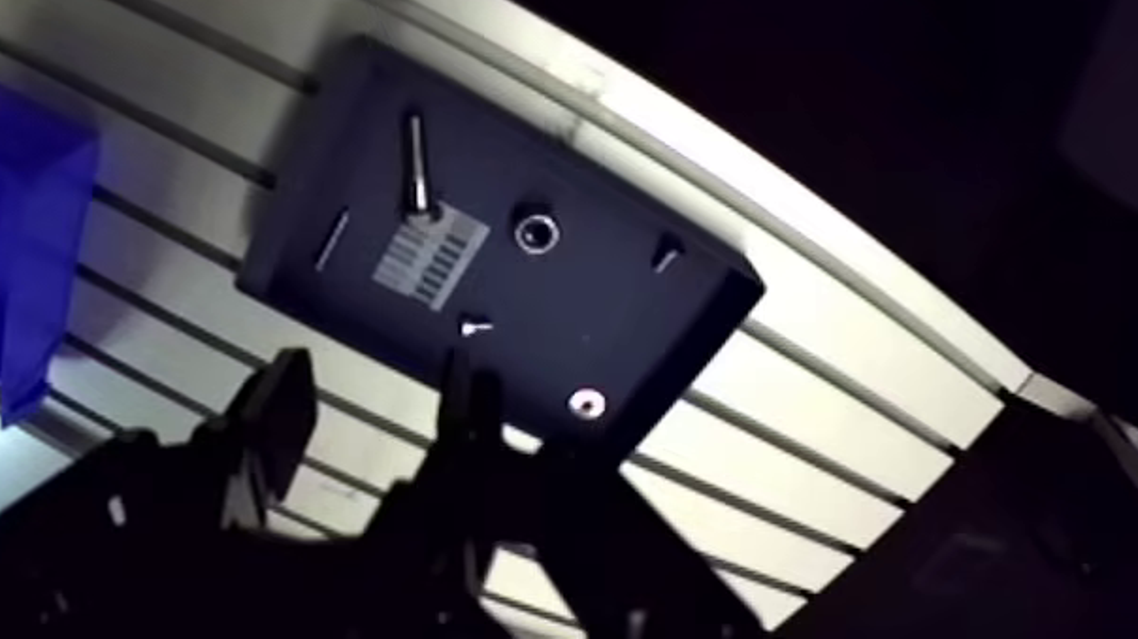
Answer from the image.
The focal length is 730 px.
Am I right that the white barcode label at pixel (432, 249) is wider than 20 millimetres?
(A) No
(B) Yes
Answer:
B
